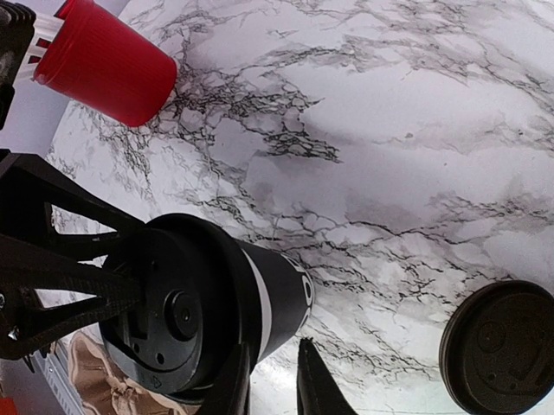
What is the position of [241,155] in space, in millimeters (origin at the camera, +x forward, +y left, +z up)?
(258, 24, 43)

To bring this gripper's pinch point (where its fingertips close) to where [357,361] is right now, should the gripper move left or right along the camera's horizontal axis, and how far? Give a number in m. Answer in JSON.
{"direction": "right", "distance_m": 0.059}

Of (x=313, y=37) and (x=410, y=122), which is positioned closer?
(x=410, y=122)

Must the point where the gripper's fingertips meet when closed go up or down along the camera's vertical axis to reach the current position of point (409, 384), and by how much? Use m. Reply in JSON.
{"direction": "down", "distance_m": 0.069}

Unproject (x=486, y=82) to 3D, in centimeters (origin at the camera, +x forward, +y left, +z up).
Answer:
(17.5, -16.6, 9.4)

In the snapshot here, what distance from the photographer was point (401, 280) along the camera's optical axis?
18.1 cm

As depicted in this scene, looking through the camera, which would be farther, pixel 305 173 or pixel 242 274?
pixel 305 173

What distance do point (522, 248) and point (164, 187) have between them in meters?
0.315

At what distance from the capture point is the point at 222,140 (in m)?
0.271

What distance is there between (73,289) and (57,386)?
17.92 inches

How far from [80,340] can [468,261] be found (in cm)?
36.5

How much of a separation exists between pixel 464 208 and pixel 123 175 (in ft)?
1.145

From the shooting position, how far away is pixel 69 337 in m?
0.336

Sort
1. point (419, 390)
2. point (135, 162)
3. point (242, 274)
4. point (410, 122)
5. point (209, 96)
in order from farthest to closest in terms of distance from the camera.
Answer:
point (135, 162) → point (209, 96) → point (410, 122) → point (419, 390) → point (242, 274)

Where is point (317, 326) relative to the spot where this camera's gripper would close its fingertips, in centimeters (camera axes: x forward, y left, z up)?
(10.6, -3.3, -3.5)

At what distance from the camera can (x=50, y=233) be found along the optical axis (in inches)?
5.30

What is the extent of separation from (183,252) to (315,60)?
0.215m

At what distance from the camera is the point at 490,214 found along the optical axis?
162 millimetres

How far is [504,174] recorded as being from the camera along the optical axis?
0.528ft

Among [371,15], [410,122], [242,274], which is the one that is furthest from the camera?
[371,15]

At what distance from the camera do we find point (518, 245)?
14.8cm

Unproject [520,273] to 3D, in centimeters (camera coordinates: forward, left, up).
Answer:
(14.4, -16.4, -4.5)

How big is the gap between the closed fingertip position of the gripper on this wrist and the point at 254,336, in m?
0.011

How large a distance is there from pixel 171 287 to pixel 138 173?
9.83 inches

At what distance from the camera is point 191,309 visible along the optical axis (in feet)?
0.335

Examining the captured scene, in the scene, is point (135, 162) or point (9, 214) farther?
point (135, 162)

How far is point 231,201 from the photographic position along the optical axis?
0.253 metres
